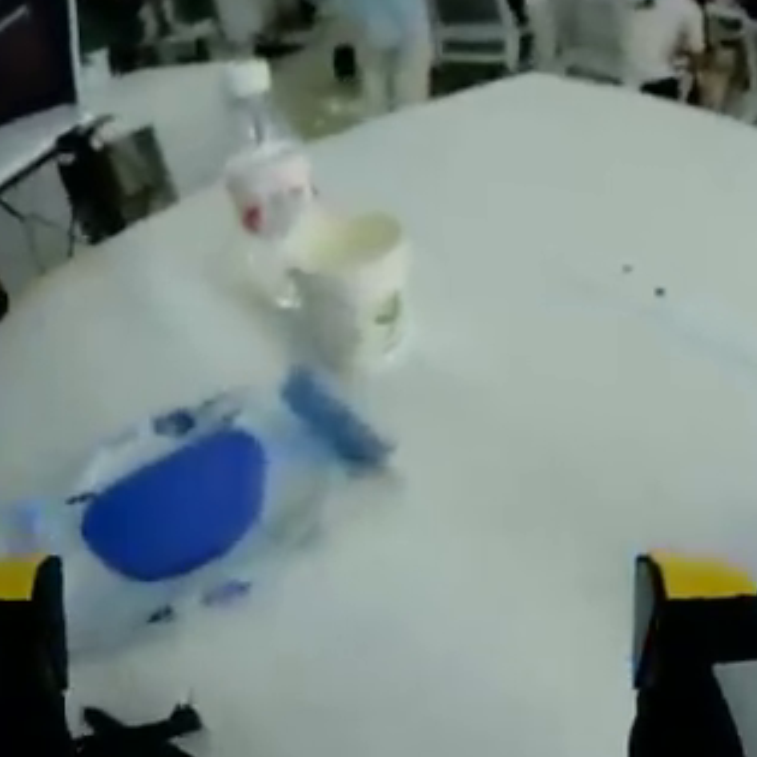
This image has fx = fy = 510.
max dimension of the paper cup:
89 mm.
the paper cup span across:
58 mm.
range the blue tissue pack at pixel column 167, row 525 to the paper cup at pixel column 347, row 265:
164 mm.
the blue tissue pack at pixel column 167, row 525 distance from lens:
232 mm.
